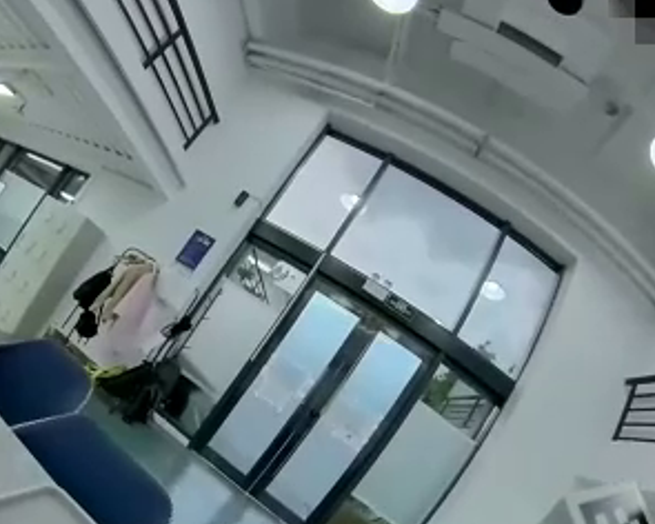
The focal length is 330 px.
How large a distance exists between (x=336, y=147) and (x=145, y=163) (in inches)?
98.03

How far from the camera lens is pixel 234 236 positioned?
12.733 feet

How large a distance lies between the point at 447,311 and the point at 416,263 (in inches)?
25.63

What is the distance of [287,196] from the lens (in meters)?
4.46

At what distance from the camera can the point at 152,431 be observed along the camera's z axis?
2776 mm

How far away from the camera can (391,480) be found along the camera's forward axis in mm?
3235

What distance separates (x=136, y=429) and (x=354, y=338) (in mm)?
2532

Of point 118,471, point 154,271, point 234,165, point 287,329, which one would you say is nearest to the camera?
point 118,471

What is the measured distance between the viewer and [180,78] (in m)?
3.63

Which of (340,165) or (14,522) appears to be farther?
(340,165)

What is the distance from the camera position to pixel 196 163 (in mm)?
4271

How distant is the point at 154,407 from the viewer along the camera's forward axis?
290.6cm

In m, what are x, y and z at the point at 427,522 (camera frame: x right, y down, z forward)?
(1.263, 2.530, 2.978)

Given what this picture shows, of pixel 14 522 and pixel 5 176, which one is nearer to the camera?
pixel 14 522

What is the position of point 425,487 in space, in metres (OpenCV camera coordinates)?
(1.225, 2.270, 3.251)

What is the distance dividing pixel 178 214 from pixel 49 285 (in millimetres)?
1797

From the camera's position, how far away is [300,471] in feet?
10.34

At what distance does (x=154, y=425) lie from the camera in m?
2.99

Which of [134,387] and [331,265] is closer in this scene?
[134,387]

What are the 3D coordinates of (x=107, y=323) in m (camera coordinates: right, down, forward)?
(-2.154, 0.510, 2.856)

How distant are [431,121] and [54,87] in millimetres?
4203

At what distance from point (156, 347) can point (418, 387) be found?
2.83m

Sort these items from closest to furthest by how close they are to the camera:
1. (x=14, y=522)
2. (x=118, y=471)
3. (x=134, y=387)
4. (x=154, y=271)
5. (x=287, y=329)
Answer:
(x=14, y=522) → (x=118, y=471) → (x=134, y=387) → (x=154, y=271) → (x=287, y=329)
